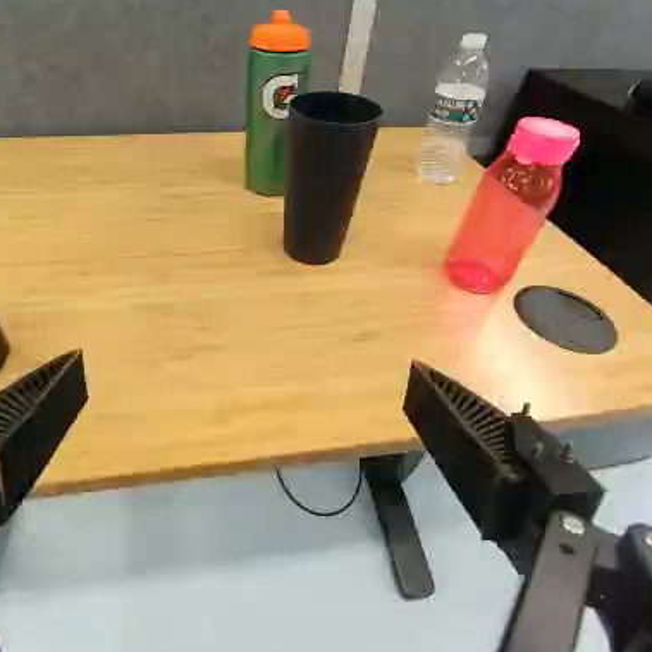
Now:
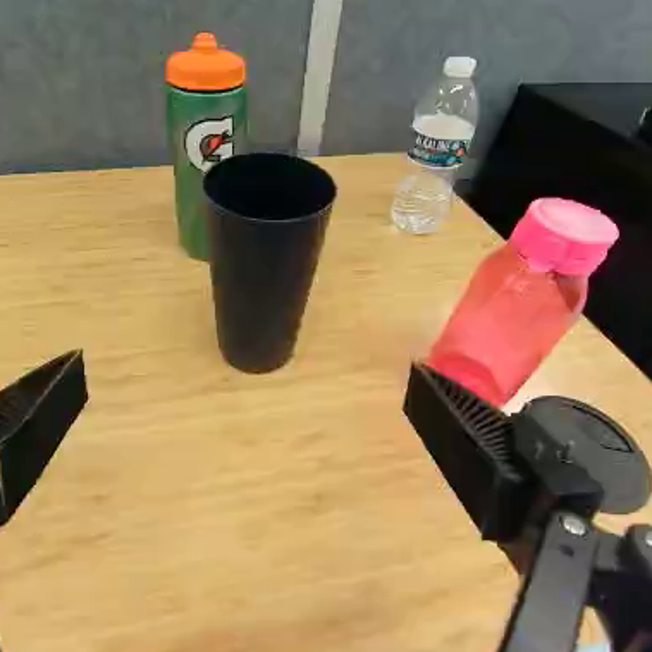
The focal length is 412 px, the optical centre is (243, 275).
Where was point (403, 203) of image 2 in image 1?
[426, 159]
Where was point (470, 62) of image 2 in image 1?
[482, 38]
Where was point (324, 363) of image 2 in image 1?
[364, 261]
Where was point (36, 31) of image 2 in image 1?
[131, 16]
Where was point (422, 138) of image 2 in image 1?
[443, 99]
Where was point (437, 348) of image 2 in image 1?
[452, 244]
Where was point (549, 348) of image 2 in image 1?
[534, 236]
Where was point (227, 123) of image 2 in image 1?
[295, 77]
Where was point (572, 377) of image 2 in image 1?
[558, 277]
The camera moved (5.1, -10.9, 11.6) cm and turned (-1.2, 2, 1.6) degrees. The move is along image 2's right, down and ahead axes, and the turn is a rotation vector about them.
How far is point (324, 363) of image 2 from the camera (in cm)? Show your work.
Match in image 1: (364, 261)
Lens distortion: small
With the camera's turn undone = (364, 261) rotated by (1.2, -2, -1.6) degrees = (348, 249)
Disparity in y = 249 − 363 = -114 px
Pixels from centre = 249 − 275 = -26 px
Depth = (focal length × move down − pixels from centre × move ahead) / disparity = (412 × (-10.9) − (-26) × 11.6) / (-114) = (-4490.8 − (-301.6)) / (-114) = -4189.2 / (-114) = 36.7 cm
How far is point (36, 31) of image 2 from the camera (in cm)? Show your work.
Match in image 1: (131, 16)
Lens distortion: small
With the camera's turn undone = (131, 16) rotated by (1.2, -2, -1.6) degrees = (106, 4)
Disparity in x = 106 − 36 = 70 px
Pixels from centre = 106 − 243 = -137 px
Depth = (focal length × move right − pixels from centre × move ahead) / disparity = (412 × 5.1 − (-137) × 11.6) / 70 = (2101.2 − (-1589.2)) / 70 = 3690.4 / 70 = 52.7 cm
